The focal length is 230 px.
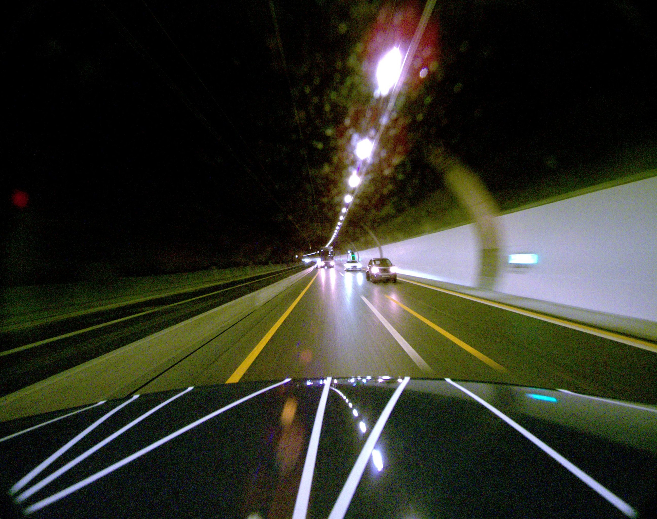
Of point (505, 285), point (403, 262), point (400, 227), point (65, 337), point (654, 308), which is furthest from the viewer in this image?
point (403, 262)

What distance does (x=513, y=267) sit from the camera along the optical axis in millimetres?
8658

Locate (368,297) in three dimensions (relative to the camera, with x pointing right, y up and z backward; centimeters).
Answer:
(160, -148, -959)

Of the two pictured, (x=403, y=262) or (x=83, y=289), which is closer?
(x=83, y=289)

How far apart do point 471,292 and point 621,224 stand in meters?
4.78

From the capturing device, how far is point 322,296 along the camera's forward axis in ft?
34.1

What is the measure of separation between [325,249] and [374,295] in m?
34.4

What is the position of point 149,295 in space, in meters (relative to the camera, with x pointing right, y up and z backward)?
(-9.22, -1.70, -11.80)

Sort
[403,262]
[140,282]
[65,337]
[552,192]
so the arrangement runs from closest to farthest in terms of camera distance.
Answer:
[65,337] → [552,192] → [140,282] → [403,262]

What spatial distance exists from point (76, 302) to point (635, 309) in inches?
663

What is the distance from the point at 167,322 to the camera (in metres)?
6.75

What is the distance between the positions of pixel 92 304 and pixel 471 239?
54.9ft

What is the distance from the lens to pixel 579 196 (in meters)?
6.04

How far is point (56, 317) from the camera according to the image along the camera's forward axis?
7.37 m

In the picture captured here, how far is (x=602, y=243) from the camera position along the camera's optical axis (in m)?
5.81

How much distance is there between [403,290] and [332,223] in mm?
30443

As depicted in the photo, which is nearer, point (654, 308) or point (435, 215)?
point (654, 308)

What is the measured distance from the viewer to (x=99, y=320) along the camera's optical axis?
7231 millimetres

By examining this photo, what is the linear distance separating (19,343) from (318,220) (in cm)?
3481

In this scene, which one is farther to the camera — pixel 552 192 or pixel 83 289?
pixel 83 289

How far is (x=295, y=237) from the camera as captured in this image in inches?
1958

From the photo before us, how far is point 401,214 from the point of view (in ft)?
57.5

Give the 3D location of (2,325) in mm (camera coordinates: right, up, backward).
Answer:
(-9105, -1767, -6422)
